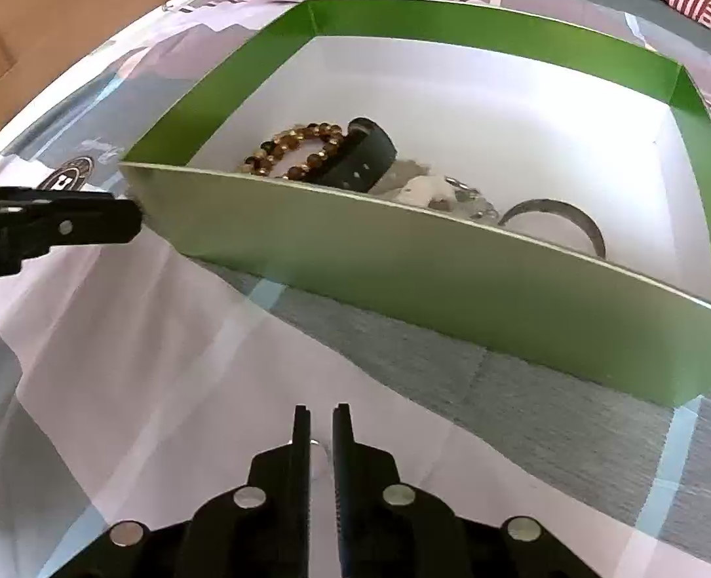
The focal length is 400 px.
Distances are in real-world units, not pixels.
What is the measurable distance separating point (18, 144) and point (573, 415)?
59.8cm

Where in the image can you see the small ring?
(319,445)

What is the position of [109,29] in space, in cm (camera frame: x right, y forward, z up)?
(-38.8, 46.8, 43.8)

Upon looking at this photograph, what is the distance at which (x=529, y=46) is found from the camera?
0.219 meters

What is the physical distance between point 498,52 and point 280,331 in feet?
0.768

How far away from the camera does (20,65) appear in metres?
0.360

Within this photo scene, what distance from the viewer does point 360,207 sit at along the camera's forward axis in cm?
12.3

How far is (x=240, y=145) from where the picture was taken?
242 millimetres

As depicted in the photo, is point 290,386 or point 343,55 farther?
point 343,55

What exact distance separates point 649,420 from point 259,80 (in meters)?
0.290

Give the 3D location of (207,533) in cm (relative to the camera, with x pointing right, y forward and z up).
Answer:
(-2.7, 6.1, -4.5)

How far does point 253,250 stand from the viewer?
177 mm

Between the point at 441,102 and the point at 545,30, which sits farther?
the point at 441,102

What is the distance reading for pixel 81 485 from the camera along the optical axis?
0.480 feet

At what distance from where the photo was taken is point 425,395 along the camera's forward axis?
0.158 metres

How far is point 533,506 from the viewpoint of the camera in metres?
0.127

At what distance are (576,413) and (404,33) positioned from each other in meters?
0.263

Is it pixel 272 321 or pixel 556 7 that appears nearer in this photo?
pixel 272 321
